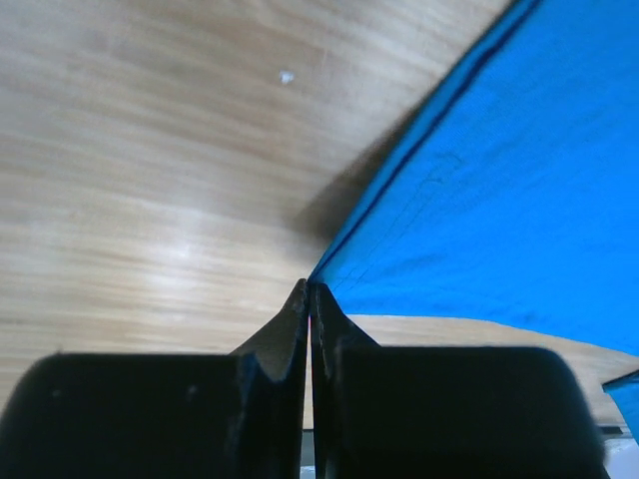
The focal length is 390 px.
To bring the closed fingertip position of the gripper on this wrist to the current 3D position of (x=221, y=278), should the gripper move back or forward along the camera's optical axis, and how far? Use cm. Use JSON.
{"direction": "forward", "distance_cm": 2.0}

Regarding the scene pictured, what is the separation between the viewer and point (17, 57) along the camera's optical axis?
3.66 inches

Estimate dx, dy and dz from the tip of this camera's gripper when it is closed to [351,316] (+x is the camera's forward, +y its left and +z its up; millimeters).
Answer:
(61, -20, -22)

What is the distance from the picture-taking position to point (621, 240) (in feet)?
0.646

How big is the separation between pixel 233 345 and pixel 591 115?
0.192 metres

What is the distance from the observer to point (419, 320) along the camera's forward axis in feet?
0.743

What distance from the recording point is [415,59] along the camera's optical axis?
0.108 meters

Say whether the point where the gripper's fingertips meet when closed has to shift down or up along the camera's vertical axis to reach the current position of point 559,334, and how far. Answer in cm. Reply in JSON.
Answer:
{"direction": "down", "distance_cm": 4.7}

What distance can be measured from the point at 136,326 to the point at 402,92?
0.159 meters

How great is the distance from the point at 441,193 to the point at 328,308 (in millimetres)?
66

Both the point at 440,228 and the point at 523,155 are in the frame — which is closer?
the point at 523,155

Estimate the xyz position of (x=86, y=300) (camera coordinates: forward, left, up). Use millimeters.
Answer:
(166, 100, -25)

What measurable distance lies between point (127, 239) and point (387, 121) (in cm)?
10.1

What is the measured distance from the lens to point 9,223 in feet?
0.424

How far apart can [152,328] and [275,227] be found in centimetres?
9.0

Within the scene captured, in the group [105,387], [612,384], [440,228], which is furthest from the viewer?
[612,384]

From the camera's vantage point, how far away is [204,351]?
0.708 feet

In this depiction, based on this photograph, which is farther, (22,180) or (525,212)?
(525,212)

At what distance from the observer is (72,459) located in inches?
1.13

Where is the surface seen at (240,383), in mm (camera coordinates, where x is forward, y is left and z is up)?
(37, 8, -13)

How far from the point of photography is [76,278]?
0.509ft

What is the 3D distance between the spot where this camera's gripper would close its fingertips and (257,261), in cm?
2.9

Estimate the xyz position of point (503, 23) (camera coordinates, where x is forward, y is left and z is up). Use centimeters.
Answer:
(10.3, -4.9, 5.8)

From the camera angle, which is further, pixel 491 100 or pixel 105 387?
pixel 491 100

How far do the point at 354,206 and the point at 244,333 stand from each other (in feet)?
0.332

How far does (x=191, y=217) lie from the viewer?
0.459ft

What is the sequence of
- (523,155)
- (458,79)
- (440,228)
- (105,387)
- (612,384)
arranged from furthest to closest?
(612,384), (440,228), (523,155), (458,79), (105,387)
